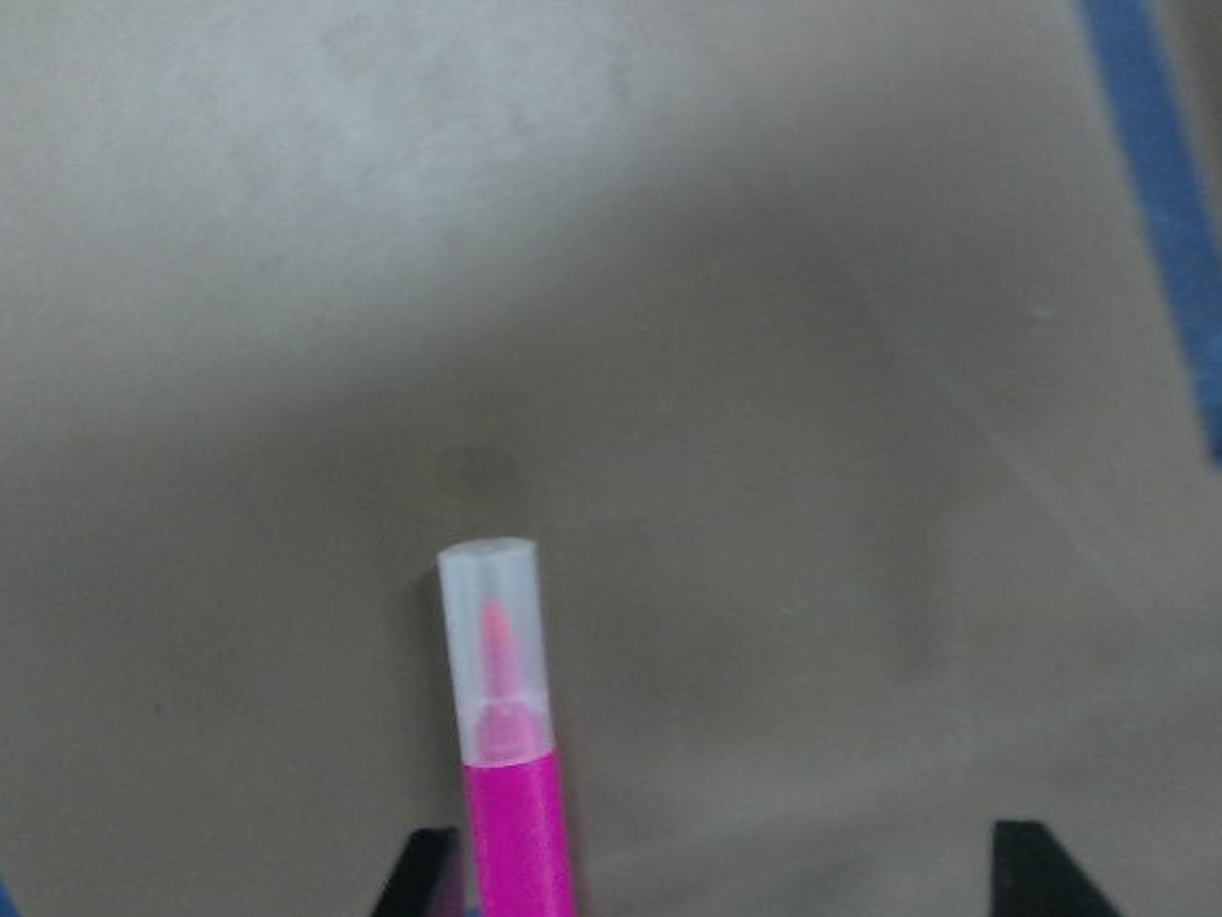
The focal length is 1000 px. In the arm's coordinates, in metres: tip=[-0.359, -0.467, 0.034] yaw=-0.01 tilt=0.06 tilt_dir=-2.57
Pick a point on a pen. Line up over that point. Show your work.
Pen: at (517, 809)
Where the gripper would land: (716, 761)
Offset right in the image ≈ -0.038 m
Offset up in the image ≈ -0.006 m
Image right, in the arm's axes = (cos(yaw), sin(yaw)) = (cos(-0.01), sin(-0.01)) = (1.000, -0.010)
Image up, in the arm's axes = (-sin(yaw), cos(yaw)) = (0.010, 1.000)
Move = offset right × image right + offset up × image up = -0.038 × (1.000, -0.010) + (-0.006) × (0.010, 1.000) = (-0.038, -0.006) m
New position = tip + move = (-0.359, -0.467) + (-0.038, -0.006) = (-0.397, -0.473) m
Distance to move = √((-0.038)² + (-0.006)²) = 0.038 m
Lined up to begin with (within 0.02 m)? 0.038 ≥ 0.02, so no
